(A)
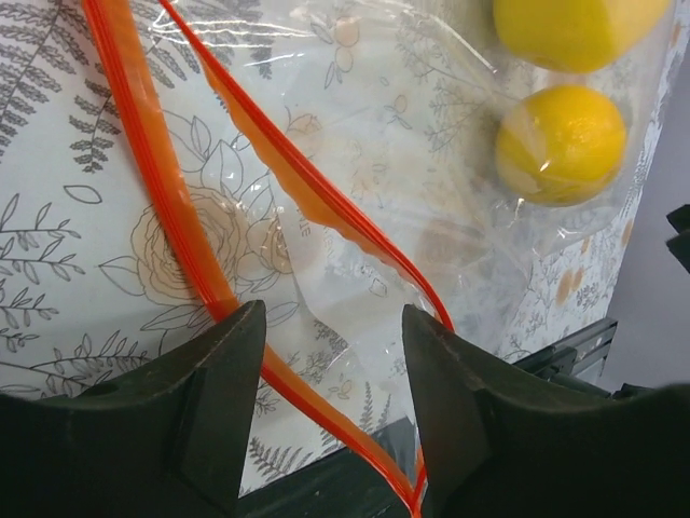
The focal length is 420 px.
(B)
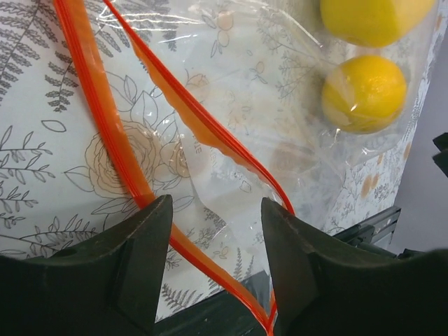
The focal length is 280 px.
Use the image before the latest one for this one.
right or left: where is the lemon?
Right.
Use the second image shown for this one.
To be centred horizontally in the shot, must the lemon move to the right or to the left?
Left.
